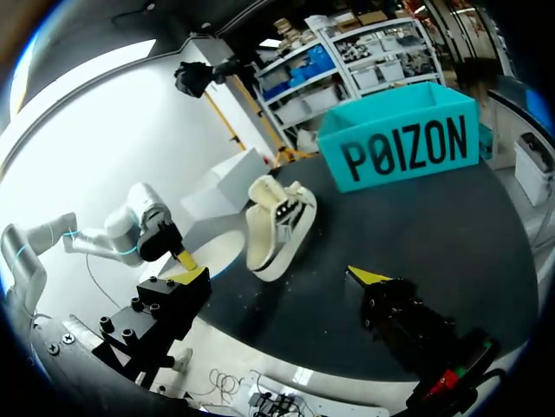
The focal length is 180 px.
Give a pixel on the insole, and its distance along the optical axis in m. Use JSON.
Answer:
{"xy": [218, 248], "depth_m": 0.571}

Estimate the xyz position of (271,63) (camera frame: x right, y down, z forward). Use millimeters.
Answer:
(-82, -1787, 1800)

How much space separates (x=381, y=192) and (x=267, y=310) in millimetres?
344

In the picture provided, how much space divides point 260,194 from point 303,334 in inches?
12.11

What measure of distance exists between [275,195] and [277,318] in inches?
10.41

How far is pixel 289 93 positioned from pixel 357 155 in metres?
2.146

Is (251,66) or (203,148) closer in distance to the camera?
(203,148)

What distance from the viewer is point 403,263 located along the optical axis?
0.229m

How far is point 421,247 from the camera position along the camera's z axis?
22.5cm

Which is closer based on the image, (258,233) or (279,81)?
(258,233)

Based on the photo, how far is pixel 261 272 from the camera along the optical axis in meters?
0.346

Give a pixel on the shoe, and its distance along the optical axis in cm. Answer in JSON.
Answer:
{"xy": [277, 218], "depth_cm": 36.6}

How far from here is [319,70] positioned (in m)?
1.678

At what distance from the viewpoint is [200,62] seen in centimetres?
123.7

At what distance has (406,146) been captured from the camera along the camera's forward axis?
0.976ft

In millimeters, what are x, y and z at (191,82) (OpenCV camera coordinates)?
(-783, -1112, 1232)

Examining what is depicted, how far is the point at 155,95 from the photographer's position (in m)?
1.415

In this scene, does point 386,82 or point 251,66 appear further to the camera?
point 251,66

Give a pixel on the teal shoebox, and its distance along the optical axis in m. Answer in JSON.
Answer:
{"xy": [403, 140], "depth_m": 0.292}

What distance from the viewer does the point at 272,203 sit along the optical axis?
430 mm
